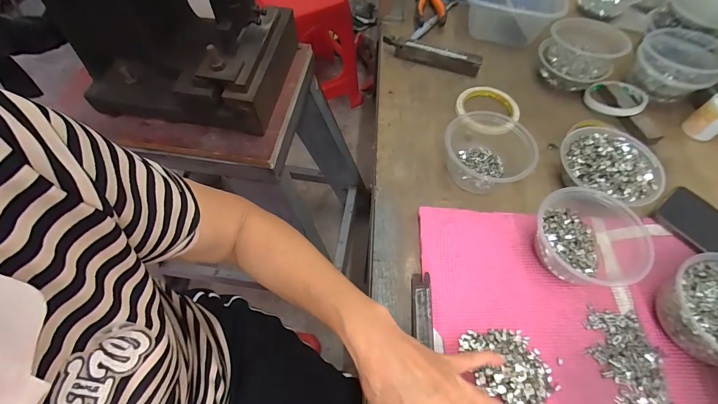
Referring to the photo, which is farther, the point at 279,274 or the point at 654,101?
the point at 654,101

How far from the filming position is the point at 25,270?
18.3cm

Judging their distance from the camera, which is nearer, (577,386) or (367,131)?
(577,386)

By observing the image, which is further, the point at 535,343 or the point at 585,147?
the point at 585,147

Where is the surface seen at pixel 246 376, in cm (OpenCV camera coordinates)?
(-17.7, 27.5, 52.9)

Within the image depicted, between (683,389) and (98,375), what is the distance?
1.692 ft

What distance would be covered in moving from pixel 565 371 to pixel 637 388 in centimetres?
6.7

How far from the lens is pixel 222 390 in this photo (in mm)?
409

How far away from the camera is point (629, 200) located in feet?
1.339

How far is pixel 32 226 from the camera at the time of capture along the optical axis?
185 millimetres

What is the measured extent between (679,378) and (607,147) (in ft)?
0.870

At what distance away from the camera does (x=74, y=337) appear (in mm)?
211

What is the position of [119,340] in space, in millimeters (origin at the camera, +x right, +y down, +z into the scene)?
(-168, 97, 236)

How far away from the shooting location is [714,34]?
0.544 m

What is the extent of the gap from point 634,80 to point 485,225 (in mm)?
388

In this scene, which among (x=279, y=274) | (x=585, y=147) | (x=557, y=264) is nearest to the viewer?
(x=279, y=274)

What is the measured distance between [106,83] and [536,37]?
73.4 cm

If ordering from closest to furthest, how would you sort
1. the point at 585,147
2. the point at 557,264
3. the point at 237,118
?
the point at 557,264, the point at 585,147, the point at 237,118

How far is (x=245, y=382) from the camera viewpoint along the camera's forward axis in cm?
52.6

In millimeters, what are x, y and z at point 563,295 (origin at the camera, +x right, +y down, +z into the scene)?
(234, 107, 386)

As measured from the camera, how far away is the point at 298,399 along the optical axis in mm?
537

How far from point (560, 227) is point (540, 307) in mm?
99

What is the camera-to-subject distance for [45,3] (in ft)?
1.492
